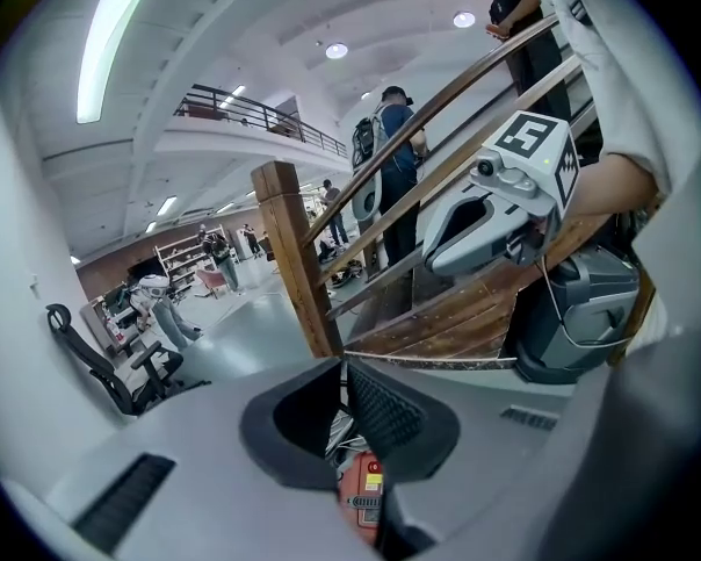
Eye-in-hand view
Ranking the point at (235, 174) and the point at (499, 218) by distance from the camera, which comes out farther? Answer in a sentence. Between the point at (235, 174) and the point at (499, 218), the greater distance from the camera belongs to the point at (235, 174).
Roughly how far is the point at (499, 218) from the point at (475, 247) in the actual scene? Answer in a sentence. A straight line from the point at (499, 218) to the point at (475, 247) would be 39 mm long.
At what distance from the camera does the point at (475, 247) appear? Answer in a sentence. From the lens, the point at (475, 247) is about 134 mm away.
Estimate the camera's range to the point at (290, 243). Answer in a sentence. The camera is separated from the point at (290, 243) by 747 mm.
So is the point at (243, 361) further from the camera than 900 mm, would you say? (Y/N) Y
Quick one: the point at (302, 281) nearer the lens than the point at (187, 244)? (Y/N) Y
